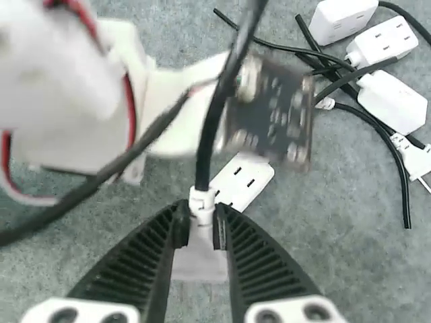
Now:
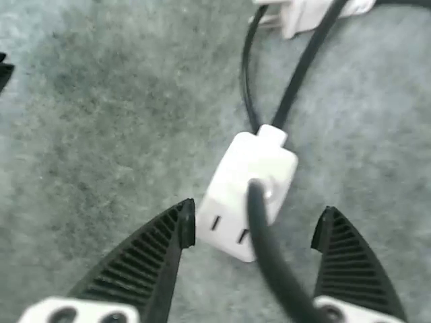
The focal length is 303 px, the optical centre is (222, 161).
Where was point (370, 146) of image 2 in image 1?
[314, 182]
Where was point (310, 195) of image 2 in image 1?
[273, 201]
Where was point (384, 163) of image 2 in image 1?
[319, 194]
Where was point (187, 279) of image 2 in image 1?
hidden
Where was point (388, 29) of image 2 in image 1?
[338, 122]
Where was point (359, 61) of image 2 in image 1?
[319, 134]
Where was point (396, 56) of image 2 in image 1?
[338, 138]
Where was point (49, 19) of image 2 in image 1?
[149, 50]
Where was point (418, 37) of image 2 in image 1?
[353, 131]
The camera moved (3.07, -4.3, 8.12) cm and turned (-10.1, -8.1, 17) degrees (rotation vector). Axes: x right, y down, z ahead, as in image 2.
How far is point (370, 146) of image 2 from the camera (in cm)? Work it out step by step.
Same point in image 1: (314, 182)
Lens distortion: small
Without the rotation = (314, 182) rotated by (10.1, 8.1, -17) degrees = (358, 92)
Disparity in y = 92 − 146 = -54 px
Pixels from centre = 92 − 161 = -69 px
Depth = (focal length × move down − pixels from centre × move ahead) / disparity = (303 × (-4.3) − (-69) × 8.12) / (-54) = (-1302.9 − (-560.28)) / (-54) = -742.62 / (-54) = 13.8 cm
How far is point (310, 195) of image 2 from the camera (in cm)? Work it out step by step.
Same point in image 1: (273, 201)
Lens distortion: small
Without the rotation = (273, 201) rotated by (10.1, 8.1, -17) degrees = (320, 125)
Disparity in y = 125 − 195 = -70 px
Pixels from centre = 125 − 161 = -36 px
Depth = (focal length × move down − pixels from centre × move ahead) / disparity = (303 × (-4.3) − (-36) × 8.12) / (-70) = (-1302.9 − (-292.32)) / (-70) = -1010.58 / (-70) = 14.4 cm
